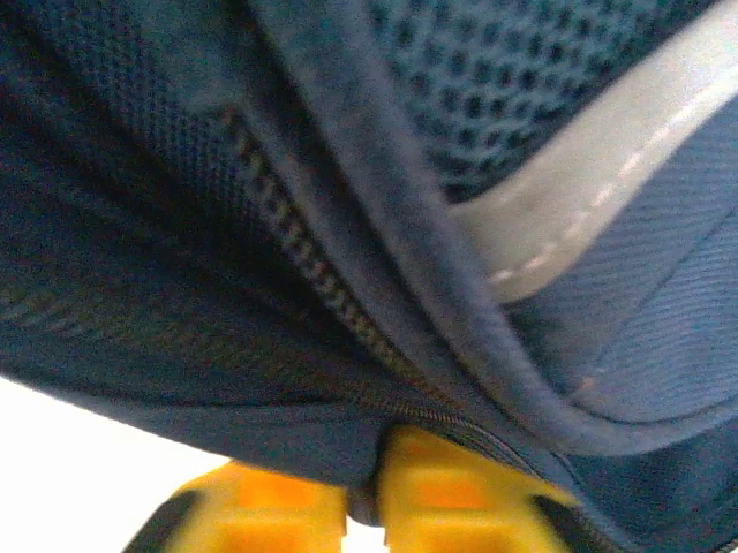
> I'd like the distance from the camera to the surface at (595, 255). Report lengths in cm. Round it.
approx. 6 cm
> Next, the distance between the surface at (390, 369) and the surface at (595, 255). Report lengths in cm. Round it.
approx. 3 cm
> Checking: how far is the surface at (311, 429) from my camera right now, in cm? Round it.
approx. 7 cm
